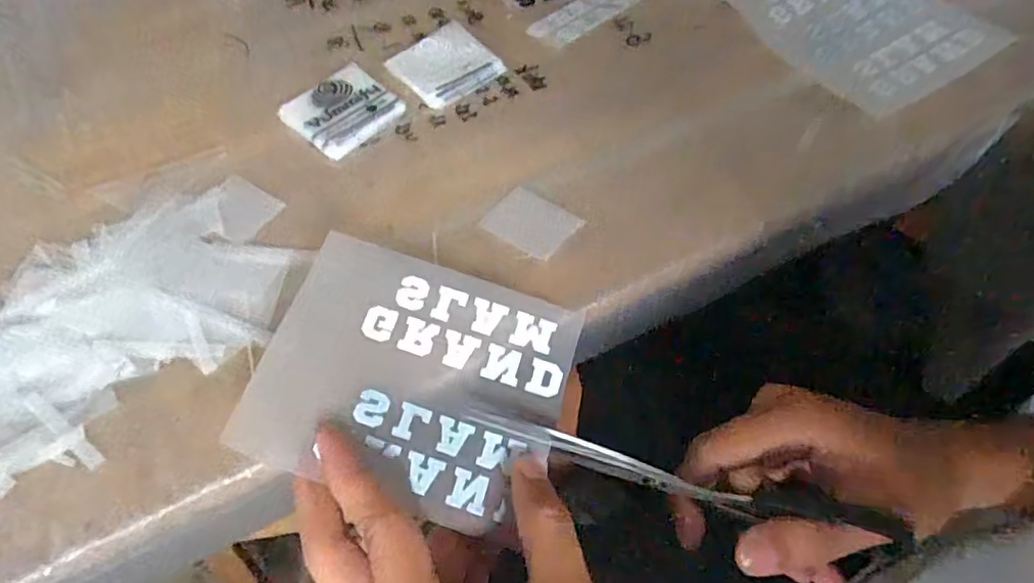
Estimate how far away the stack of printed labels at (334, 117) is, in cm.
35.0
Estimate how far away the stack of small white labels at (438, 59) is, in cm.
37.0
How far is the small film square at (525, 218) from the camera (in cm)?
29.7
